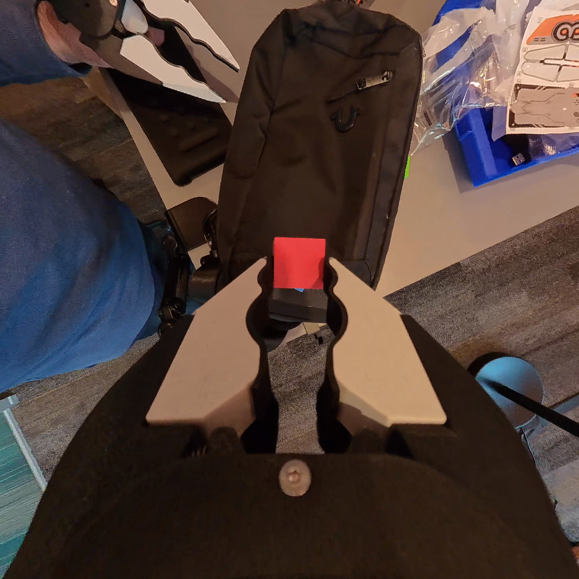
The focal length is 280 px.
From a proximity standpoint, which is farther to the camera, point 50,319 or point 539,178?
point 539,178

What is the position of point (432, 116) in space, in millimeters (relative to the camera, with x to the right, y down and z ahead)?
(171, -206, 320)

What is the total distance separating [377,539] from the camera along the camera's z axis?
0.140 feet

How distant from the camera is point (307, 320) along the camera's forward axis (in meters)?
0.286

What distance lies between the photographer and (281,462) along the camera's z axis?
52 mm

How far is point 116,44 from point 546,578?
0.411 metres

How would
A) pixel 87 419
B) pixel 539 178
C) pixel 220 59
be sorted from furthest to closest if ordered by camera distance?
pixel 539 178 → pixel 220 59 → pixel 87 419

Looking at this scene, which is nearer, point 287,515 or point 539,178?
point 287,515

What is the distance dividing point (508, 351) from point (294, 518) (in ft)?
5.974

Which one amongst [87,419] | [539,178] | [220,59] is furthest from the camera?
[539,178]

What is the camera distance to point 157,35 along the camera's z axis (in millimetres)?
309

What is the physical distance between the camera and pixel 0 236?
261 millimetres

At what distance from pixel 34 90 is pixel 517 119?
2.078 metres

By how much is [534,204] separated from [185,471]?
496mm

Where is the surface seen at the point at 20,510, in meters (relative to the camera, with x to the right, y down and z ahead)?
(-1.404, 1.158, 1.523)

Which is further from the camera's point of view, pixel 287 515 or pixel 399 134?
pixel 399 134

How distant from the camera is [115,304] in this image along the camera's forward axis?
47.7 centimetres

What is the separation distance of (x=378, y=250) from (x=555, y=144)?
0.249 meters

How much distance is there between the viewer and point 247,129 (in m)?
0.310

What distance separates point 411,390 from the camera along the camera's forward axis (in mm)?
68

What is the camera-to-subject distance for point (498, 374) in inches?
53.54

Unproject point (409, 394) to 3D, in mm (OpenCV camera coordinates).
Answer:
(30, 26, 68)
